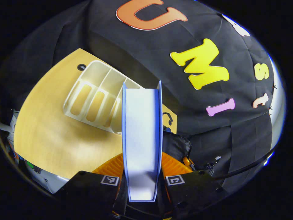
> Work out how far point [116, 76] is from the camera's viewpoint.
That's 36.9cm.
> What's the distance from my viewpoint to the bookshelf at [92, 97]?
About 41.3cm from the camera.
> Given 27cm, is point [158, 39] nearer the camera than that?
no
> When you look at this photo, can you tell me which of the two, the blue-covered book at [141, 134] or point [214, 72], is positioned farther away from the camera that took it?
Point [214, 72] is deeper.
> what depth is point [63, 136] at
Looks like 27.6cm.
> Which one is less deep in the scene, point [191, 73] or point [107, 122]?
Should be point [107, 122].
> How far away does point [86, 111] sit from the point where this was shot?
Somewhere near 38.4cm.
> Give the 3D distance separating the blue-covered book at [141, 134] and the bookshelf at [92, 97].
It comes to 41.6cm.
